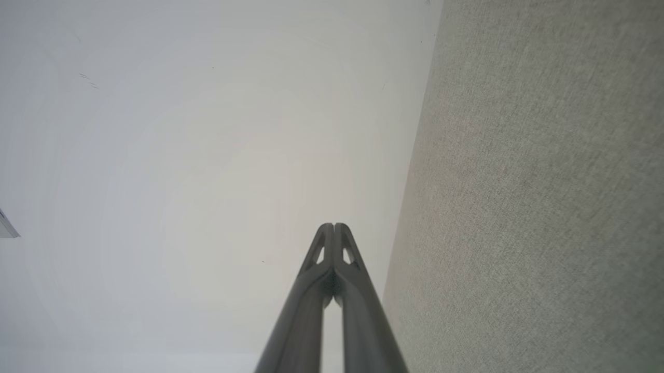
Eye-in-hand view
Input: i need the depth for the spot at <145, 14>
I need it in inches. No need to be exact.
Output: 15 in.
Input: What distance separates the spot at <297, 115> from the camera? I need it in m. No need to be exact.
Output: 0.47 m.
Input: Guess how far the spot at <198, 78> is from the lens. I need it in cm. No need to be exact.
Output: 43 cm.
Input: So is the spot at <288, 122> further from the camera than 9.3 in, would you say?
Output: Yes.
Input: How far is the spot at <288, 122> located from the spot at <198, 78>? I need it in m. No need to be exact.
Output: 0.17 m.
